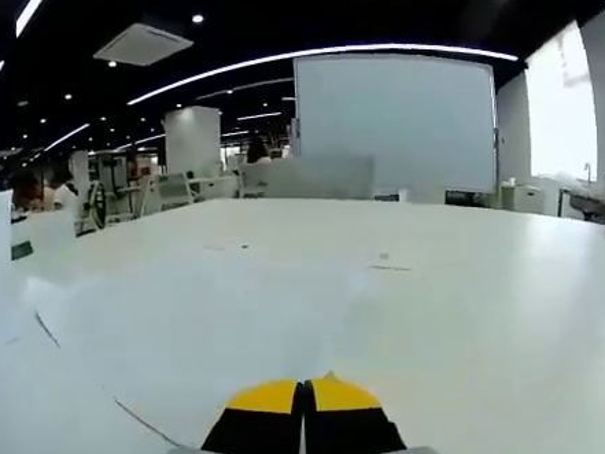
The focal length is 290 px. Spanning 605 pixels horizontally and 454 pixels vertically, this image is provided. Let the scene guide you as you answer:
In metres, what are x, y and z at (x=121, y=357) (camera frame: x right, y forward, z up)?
(-0.131, 0.162, -0.091)

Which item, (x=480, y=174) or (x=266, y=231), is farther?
(x=480, y=174)

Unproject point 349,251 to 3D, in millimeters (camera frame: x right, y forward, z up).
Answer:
(64, 393, -34)

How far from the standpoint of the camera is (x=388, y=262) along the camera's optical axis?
0.345 metres

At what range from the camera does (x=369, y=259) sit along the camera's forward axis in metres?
0.356

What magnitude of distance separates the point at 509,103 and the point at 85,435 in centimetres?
563.3

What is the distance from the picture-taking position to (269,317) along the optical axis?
22.6 cm

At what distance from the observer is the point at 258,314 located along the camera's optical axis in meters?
0.230

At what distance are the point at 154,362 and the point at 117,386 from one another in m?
0.034

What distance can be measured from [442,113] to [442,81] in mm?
150

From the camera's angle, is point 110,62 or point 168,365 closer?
point 168,365

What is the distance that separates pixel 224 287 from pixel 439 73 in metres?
1.251

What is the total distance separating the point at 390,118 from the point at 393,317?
1089 mm

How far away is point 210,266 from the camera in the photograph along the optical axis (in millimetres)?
350

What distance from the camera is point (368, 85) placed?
110.8cm

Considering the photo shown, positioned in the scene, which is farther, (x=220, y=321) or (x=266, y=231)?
(x=266, y=231)

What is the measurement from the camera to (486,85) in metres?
0.993

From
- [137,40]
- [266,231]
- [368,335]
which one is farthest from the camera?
[137,40]

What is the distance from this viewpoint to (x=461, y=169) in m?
1.097

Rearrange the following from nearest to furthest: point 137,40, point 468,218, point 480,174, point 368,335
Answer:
1. point 368,335
2. point 468,218
3. point 480,174
4. point 137,40

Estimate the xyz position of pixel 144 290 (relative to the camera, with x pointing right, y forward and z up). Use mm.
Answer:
(-175, 281, -67)

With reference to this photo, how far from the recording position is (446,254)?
36.3 cm

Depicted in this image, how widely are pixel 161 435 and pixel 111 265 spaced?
0.341 meters
